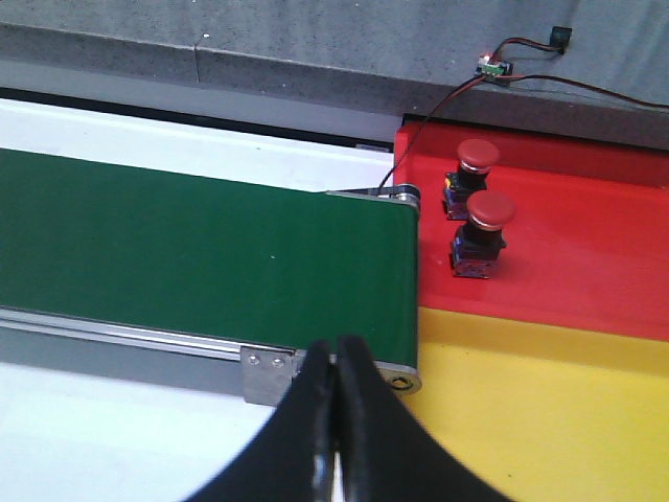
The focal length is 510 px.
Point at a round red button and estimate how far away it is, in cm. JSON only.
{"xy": [479, 154], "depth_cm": 46.4}
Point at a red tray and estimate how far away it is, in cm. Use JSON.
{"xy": [583, 264], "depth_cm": 48.2}
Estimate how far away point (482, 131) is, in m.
0.55
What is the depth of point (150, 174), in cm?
42.0
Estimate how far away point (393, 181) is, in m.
0.50
